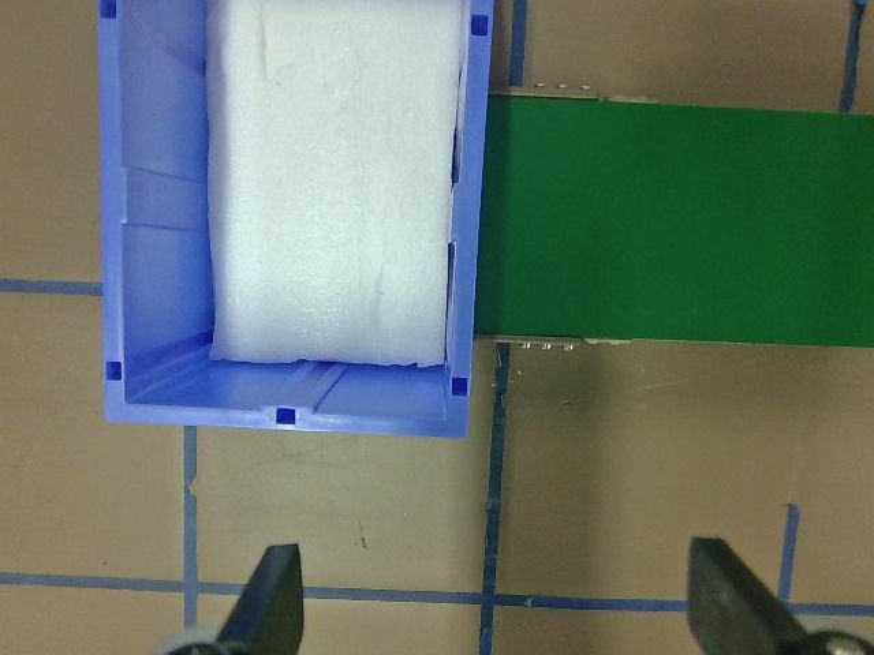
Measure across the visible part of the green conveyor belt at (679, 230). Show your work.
True size ≈ 14.6 cm
Edge pixels: (674, 339), (685, 107)
Size in the image = √((685 − 674)² + (339 − 107)²) = 232 px
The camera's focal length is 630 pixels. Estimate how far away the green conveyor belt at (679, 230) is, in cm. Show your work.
Distance = focal length × true size ÷ size in the image = 630 × 14.6 ÷ 232 = 39.6 cm
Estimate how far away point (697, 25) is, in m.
0.456
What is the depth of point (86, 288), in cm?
47.9
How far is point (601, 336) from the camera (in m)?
0.411
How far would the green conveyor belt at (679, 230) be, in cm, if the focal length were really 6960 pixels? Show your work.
Distance = focal length × true size ÷ size in the image = 6960 × 14.6 ÷ 232 = 438.0 cm
